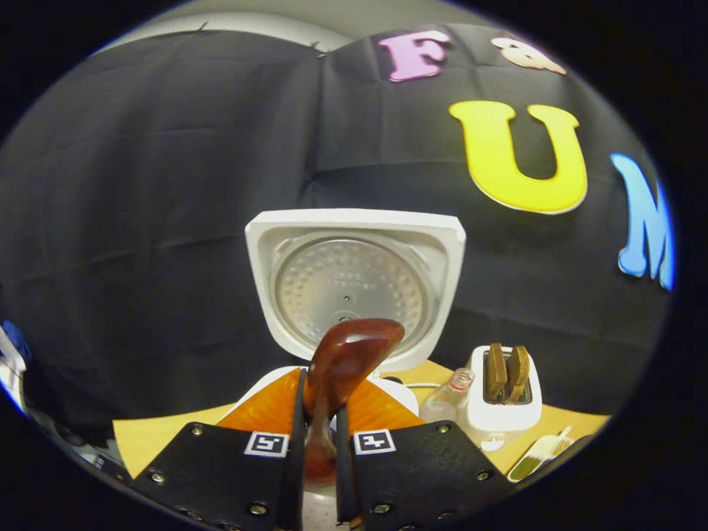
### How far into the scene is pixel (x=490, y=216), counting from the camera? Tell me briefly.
Looks like 18.0 inches.

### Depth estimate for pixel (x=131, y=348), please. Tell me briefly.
Roughly 20.5 inches.

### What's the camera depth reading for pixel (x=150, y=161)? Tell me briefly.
Somewhere near 18.7 inches.

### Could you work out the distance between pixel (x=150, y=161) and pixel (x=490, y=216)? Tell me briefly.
I'd say 39.0 inches.

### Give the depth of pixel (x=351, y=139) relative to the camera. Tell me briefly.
Close to 24.6 inches.

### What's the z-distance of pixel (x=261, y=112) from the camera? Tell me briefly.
Somewhere near 26.1 inches.

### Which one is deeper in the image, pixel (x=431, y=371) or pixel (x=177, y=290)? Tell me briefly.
Probably pixel (x=177, y=290).

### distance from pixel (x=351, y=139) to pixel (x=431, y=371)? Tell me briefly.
Straight line: 28.9 inches.

